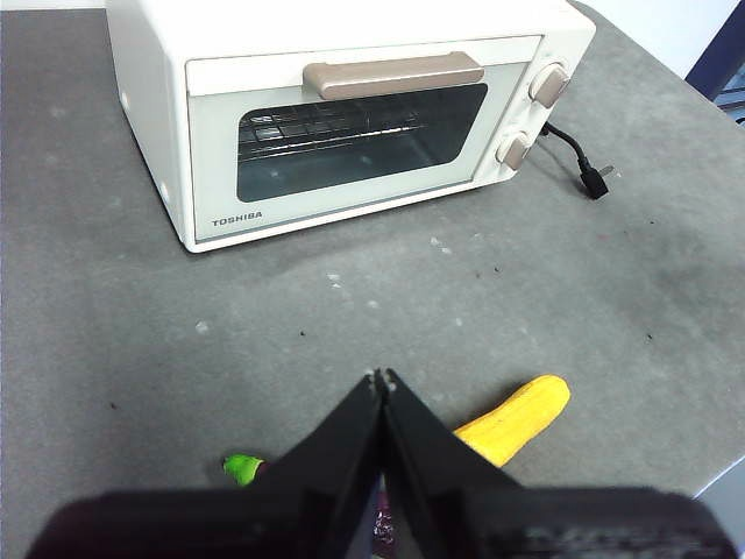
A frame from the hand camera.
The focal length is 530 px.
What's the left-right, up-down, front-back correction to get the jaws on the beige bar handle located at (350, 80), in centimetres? The beige bar handle located at (350, 80) is 2.1 cm to the left, 7.2 cm up and 26.3 cm forward.
